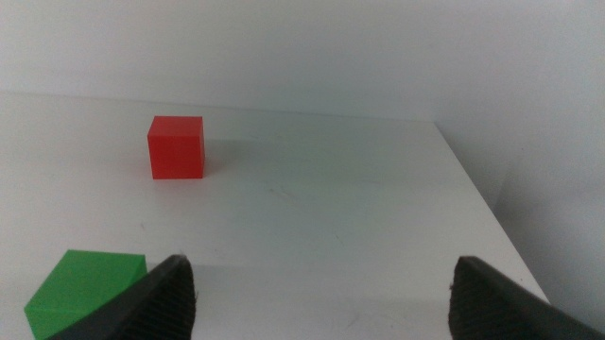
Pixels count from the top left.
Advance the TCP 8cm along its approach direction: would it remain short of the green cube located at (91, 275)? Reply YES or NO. YES
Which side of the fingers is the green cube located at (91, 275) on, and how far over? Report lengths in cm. left 13.8cm
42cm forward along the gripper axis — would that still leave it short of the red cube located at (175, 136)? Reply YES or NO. NO
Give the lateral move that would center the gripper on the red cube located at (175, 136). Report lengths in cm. left 13.4cm
